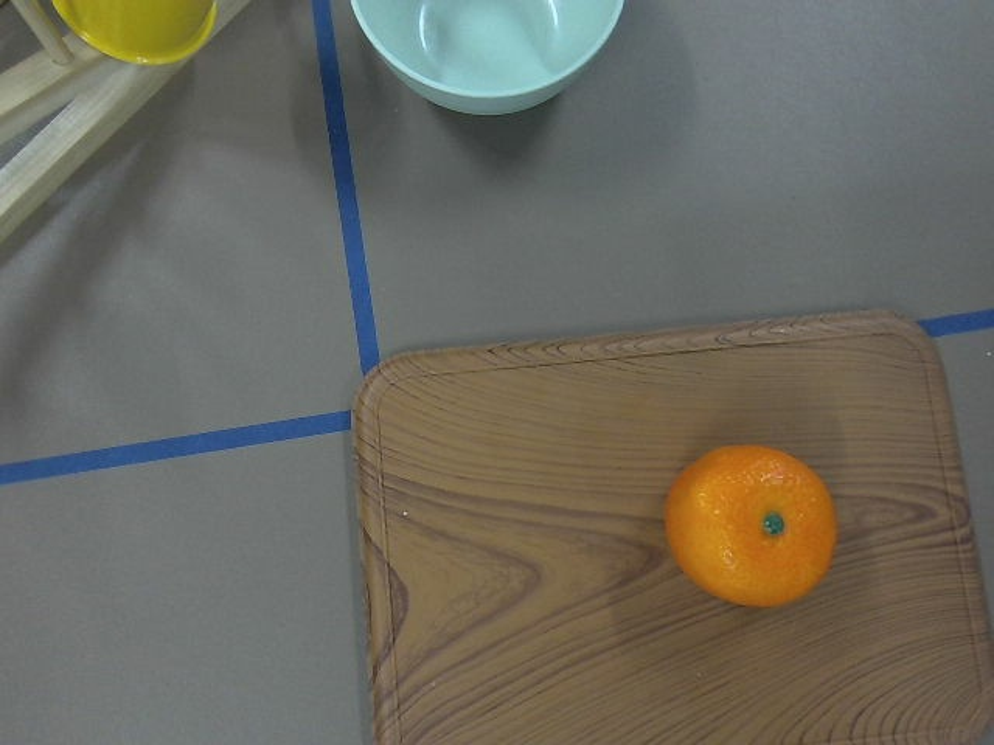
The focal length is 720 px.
The breadth of the orange is about 72mm.
The brown wooden board appears at a camera distance of 339mm.
The brown wooden board near (544, 604) and the orange near (752, 525) are 103mm apart.
